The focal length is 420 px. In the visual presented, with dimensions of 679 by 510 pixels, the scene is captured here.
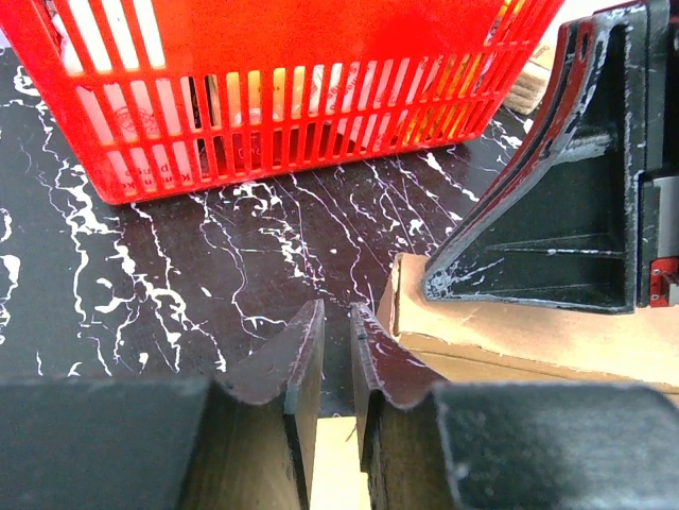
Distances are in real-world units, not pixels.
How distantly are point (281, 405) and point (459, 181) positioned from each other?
38.2 centimetres

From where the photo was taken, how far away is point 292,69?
287 mm

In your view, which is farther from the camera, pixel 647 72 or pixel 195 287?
pixel 195 287

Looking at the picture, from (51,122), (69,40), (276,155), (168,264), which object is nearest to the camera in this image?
(69,40)

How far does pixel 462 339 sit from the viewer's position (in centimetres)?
18.8

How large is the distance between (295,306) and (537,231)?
17.8 cm

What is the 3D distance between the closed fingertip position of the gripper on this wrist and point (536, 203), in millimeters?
86

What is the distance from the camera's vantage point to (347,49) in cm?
29.3

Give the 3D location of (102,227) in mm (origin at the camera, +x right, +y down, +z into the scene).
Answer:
(-183, -24, 315)

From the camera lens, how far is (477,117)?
1.382 feet

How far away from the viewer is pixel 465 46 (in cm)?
33.6

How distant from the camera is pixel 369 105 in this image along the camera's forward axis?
1.129 feet

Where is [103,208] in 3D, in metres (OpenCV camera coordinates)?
(-0.189, -0.040, 0.327)

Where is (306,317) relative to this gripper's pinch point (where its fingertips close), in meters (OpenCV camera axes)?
(-0.009, -0.002, -0.024)

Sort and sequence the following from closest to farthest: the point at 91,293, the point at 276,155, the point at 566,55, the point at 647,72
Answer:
the point at 647,72, the point at 566,55, the point at 91,293, the point at 276,155

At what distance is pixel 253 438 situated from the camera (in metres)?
0.052

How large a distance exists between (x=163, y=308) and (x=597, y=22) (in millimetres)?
270

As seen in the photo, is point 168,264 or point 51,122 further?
point 51,122

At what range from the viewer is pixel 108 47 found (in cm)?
22.8

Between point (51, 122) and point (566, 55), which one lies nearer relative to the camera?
point (566, 55)

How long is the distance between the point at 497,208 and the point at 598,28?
0.064 meters

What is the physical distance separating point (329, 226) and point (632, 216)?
238mm

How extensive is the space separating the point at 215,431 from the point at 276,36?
0.894 ft

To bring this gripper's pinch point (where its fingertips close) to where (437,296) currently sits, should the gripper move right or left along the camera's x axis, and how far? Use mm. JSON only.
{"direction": "right", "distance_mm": 45}

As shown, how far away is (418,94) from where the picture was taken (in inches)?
14.12

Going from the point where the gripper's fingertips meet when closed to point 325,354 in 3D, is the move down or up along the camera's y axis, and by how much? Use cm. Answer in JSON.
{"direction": "down", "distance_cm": 4.3}

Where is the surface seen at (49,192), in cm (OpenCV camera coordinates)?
(-23.6, -5.3, 33.1)
